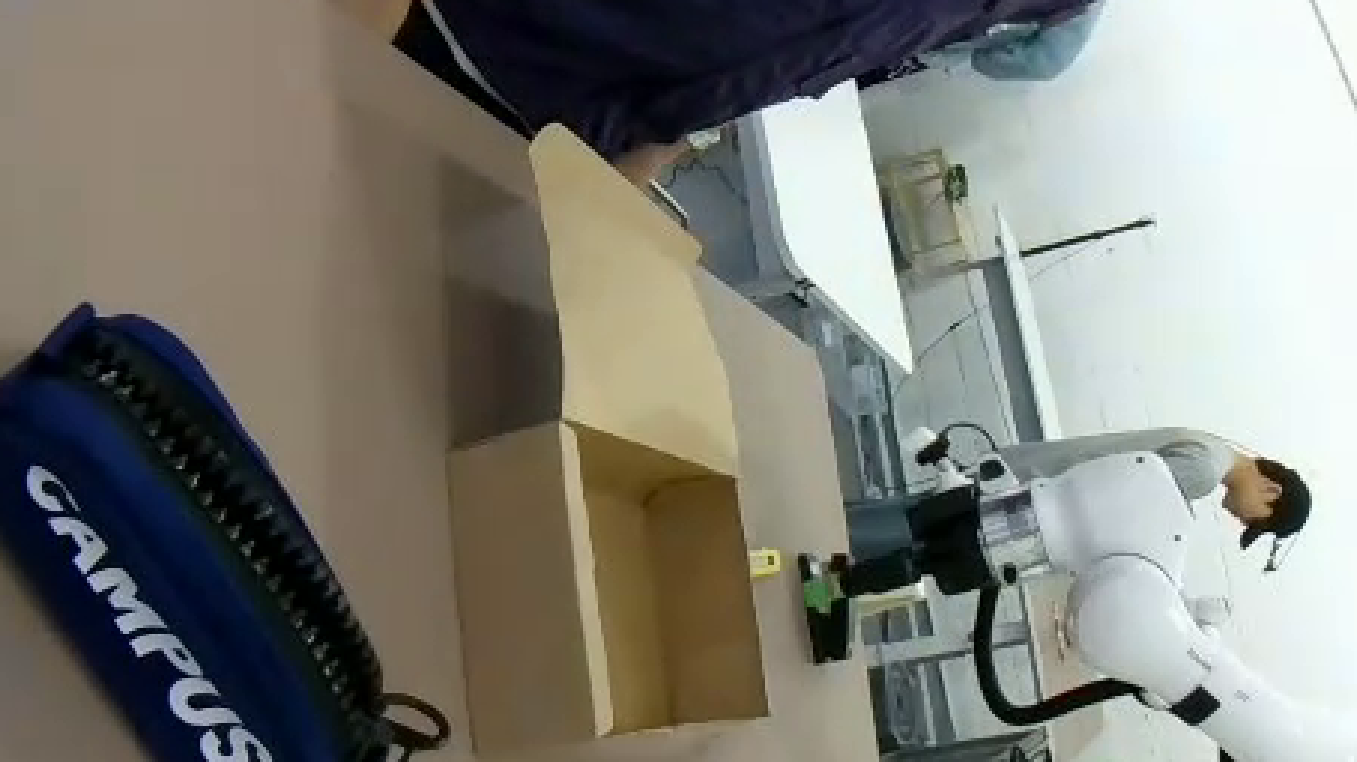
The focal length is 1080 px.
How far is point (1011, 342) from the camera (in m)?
4.18
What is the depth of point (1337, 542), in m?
3.84
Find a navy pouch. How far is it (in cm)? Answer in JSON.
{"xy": [115, 476], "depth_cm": 31.5}
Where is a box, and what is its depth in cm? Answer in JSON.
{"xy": [548, 506], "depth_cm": 59.4}
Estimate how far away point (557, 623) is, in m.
0.58
